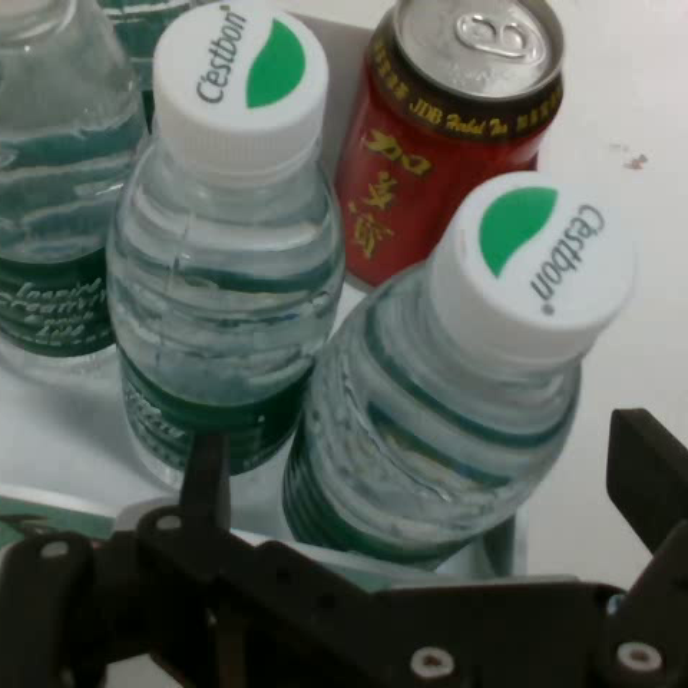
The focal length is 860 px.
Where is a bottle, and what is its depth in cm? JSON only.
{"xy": [440, 402], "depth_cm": 17.0}
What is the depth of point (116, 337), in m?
0.232
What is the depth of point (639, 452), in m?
0.167
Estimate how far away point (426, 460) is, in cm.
18.1
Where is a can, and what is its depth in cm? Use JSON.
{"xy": [459, 96], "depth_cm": 25.9}
